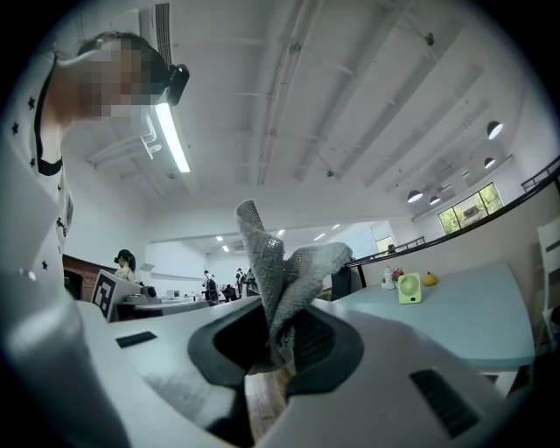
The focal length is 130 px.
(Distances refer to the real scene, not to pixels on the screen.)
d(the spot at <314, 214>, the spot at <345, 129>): 2.17 m
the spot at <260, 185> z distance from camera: 3.23 m
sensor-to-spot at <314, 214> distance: 3.37 m
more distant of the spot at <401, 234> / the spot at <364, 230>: The spot at <364, 230>
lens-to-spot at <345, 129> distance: 2.31 m
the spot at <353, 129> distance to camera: 2.34 m
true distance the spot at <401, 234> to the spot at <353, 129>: 4.40 m
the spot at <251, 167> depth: 2.58 m
